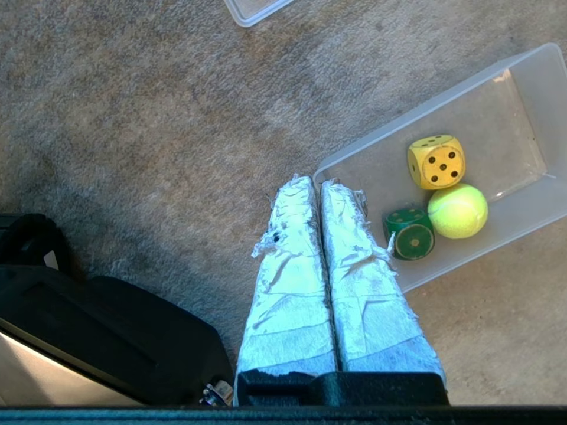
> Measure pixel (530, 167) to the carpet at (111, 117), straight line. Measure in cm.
51.6
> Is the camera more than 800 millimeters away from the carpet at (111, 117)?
no
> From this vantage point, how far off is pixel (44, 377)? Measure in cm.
29.5
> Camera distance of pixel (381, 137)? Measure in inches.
16.9
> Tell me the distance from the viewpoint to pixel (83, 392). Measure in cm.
30.3
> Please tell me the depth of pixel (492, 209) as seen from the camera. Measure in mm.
473
